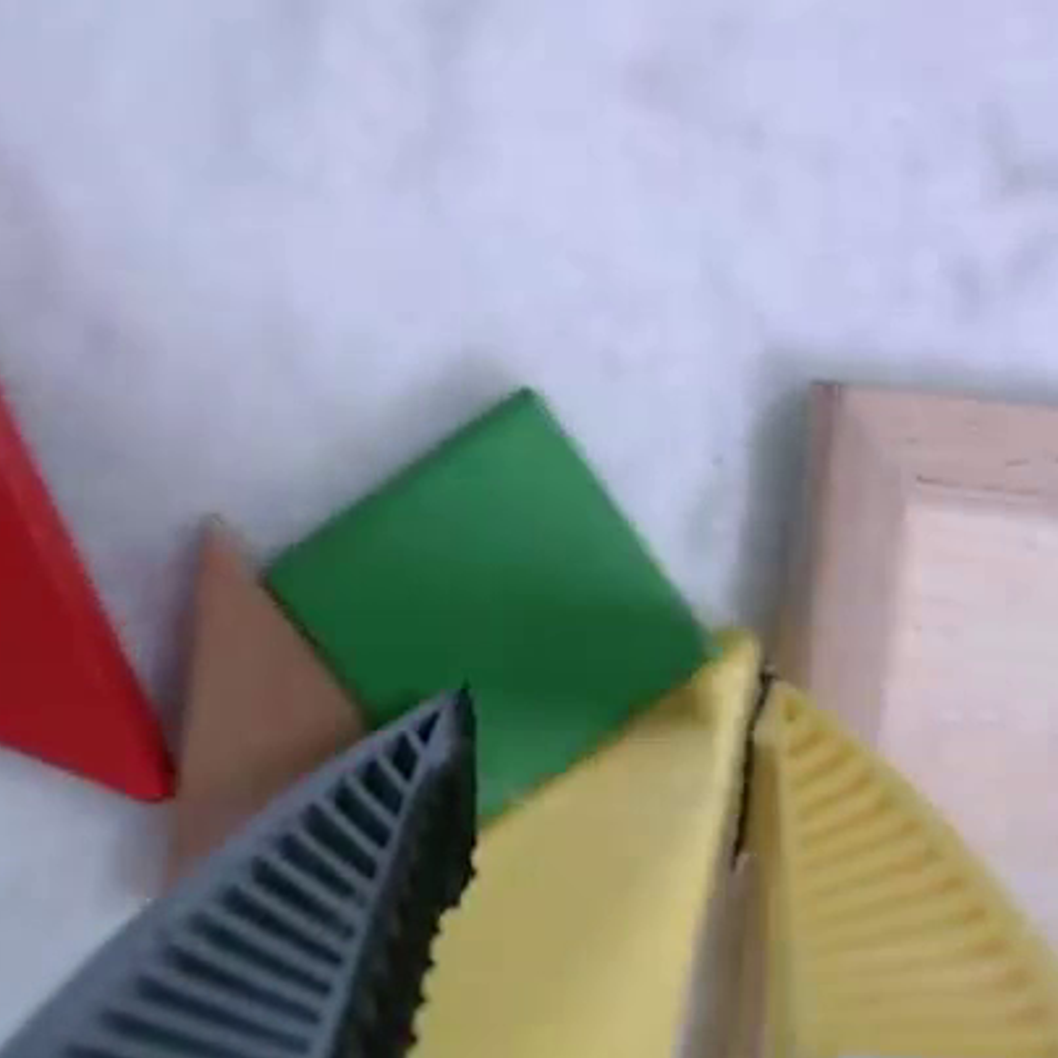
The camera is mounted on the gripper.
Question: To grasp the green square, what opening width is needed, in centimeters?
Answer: 3.4 centimetres

